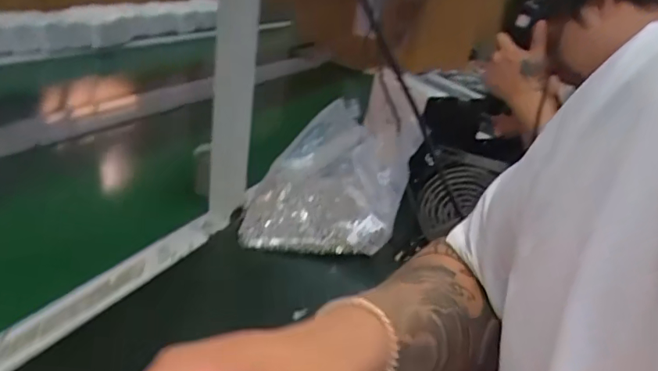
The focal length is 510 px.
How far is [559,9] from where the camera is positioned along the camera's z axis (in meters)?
0.817

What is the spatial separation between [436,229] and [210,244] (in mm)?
258

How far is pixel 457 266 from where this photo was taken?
0.373m

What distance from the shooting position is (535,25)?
2.745 feet

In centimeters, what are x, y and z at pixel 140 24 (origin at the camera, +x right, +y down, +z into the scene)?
(-52.5, -44.7, 142.8)

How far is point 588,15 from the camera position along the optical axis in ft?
2.760

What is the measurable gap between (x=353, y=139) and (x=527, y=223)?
1.450 feet

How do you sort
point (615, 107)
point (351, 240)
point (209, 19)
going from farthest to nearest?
point (209, 19), point (351, 240), point (615, 107)

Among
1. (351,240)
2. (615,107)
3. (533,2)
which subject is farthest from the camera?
(533,2)

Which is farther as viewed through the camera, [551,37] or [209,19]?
[209,19]

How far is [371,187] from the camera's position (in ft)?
2.096

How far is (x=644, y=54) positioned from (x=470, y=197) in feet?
1.114

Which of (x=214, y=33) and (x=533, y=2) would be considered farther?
(x=214, y=33)

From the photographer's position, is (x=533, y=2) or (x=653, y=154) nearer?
(x=653, y=154)

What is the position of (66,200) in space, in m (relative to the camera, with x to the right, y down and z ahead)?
(-0.366, 0.021, 0.716)

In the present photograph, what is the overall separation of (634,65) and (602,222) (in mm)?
82

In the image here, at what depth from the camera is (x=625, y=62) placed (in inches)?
10.19

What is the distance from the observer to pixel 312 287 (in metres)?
0.575

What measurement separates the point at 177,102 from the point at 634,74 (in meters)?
0.999

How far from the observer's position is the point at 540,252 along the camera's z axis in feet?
0.885

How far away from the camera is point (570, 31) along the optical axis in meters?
0.849

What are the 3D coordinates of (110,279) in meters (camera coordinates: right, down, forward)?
(-0.204, 0.088, 0.480)

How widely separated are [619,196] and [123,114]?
100.1cm
